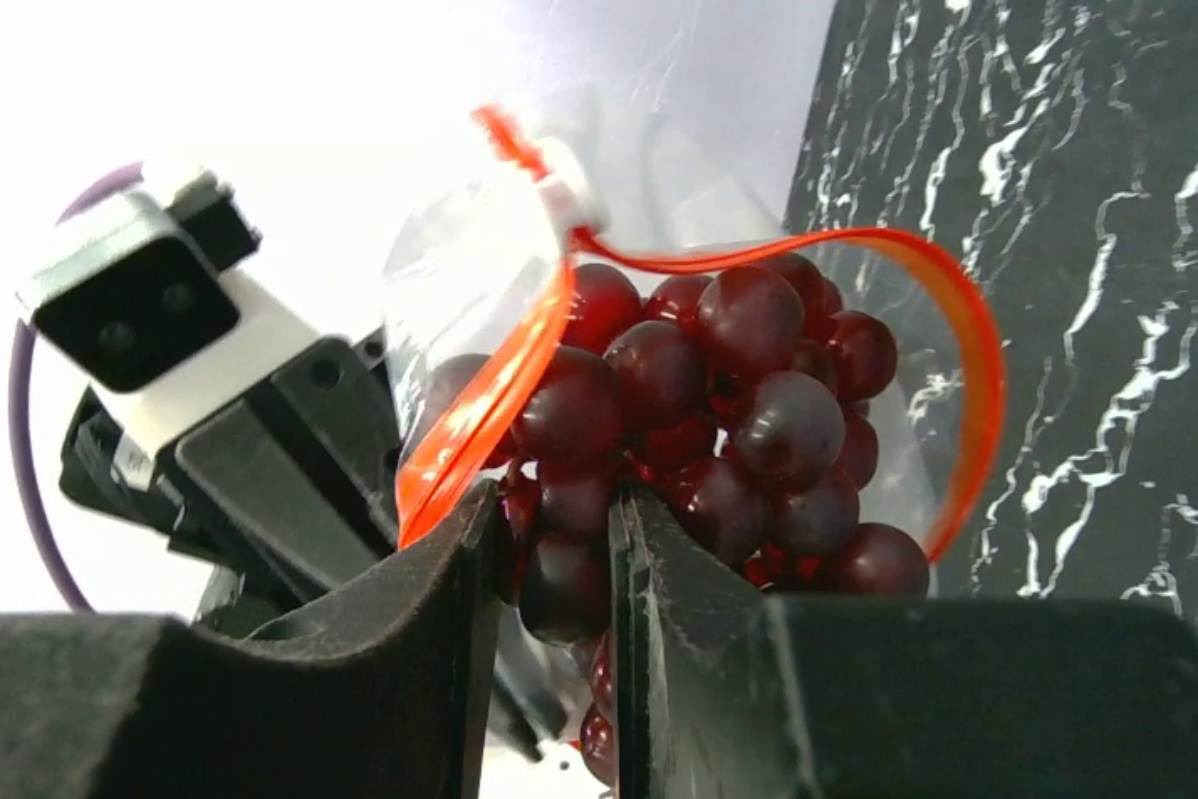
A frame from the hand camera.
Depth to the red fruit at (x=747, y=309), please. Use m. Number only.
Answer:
0.14
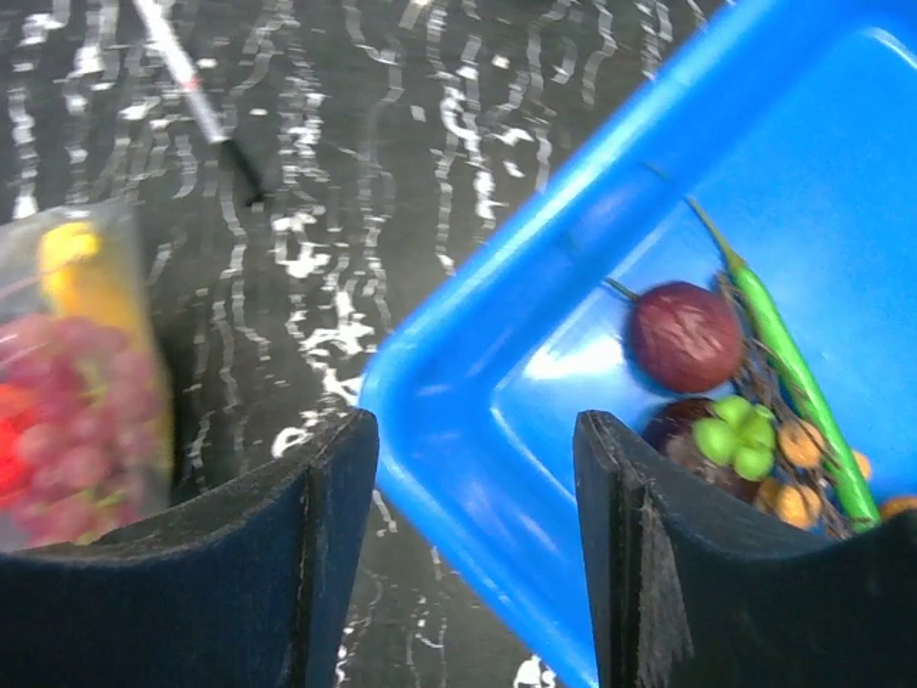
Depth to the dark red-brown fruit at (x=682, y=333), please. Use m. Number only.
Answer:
0.31
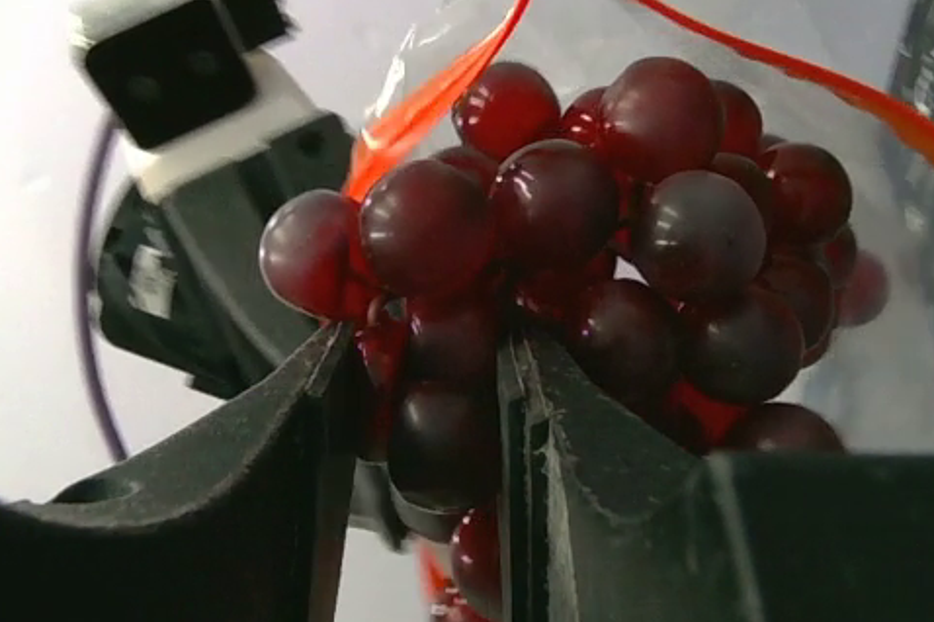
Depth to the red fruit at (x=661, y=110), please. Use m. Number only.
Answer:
0.14
